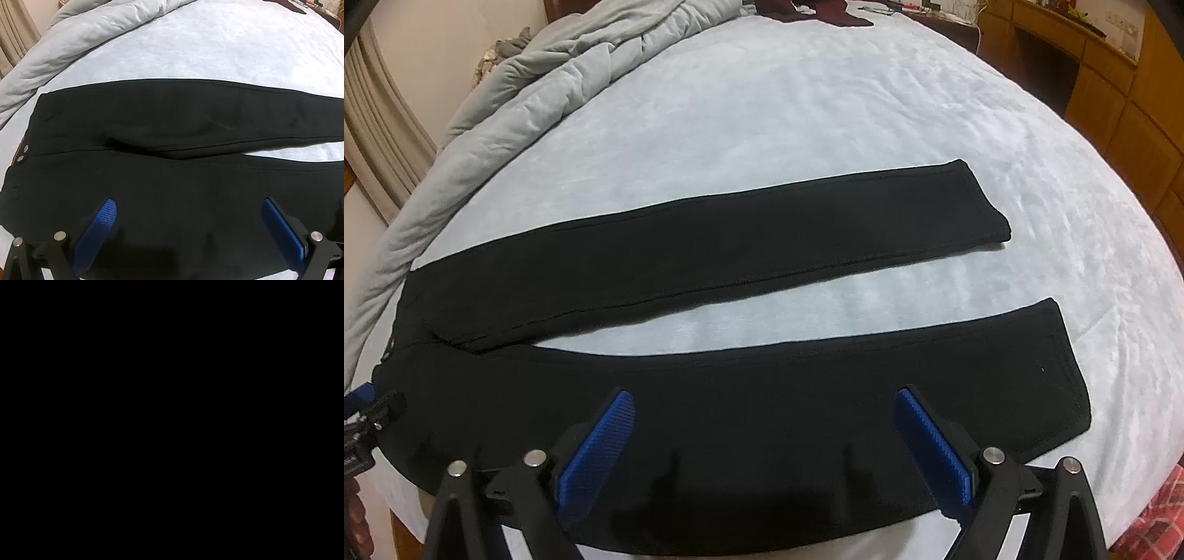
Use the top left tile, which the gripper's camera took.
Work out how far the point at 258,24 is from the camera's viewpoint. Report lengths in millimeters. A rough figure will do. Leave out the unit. 534
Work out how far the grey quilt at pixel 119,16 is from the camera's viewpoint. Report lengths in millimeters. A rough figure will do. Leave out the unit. 481
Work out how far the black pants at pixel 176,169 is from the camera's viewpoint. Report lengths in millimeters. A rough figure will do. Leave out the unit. 231
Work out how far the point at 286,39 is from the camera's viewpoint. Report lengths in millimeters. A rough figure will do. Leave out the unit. 461
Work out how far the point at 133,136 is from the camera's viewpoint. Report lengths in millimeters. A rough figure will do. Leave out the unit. 246
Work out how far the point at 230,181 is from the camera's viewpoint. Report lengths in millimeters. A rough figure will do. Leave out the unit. 215
